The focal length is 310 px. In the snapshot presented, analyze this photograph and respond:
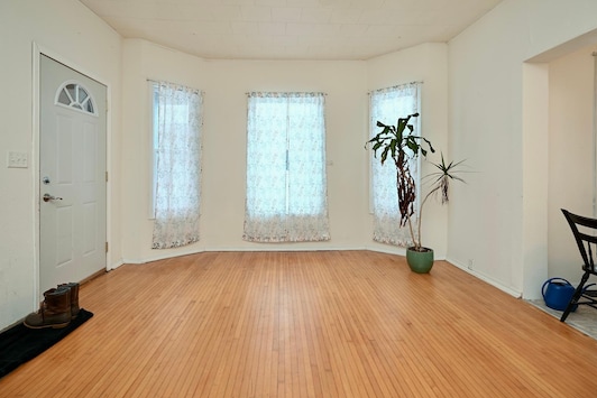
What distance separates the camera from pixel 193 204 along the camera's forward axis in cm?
433

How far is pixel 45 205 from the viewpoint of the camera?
2.66m

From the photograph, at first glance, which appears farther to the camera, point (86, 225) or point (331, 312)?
point (86, 225)

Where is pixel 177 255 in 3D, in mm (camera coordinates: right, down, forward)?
(-1677, 770, 4311)

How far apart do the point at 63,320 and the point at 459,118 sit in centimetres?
444

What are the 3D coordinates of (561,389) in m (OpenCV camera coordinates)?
(1.42, 1.03, 1.73)

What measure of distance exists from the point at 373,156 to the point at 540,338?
2811 mm

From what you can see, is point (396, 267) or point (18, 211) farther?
point (396, 267)

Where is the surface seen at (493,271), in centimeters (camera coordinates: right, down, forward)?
(205, 76, 331)

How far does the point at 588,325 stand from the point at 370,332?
66.7 inches

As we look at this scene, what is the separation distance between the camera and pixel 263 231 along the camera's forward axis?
4.56 metres

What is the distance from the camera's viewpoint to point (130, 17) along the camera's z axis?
3.27m

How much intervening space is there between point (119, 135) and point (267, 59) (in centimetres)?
228

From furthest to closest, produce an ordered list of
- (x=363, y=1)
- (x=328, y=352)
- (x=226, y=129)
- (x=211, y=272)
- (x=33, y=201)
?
(x=226, y=129)
(x=211, y=272)
(x=363, y=1)
(x=33, y=201)
(x=328, y=352)

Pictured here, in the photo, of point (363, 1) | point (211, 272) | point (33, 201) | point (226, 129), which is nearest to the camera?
point (33, 201)

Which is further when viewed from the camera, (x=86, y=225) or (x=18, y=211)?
(x=86, y=225)

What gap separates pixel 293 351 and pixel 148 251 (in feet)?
9.16

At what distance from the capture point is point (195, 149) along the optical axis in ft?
14.2

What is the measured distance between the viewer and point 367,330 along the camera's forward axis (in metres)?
2.34

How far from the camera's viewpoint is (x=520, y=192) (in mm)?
2899

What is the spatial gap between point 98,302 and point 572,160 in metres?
4.82

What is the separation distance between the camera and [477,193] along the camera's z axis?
352cm

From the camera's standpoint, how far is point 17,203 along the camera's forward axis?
2.36m
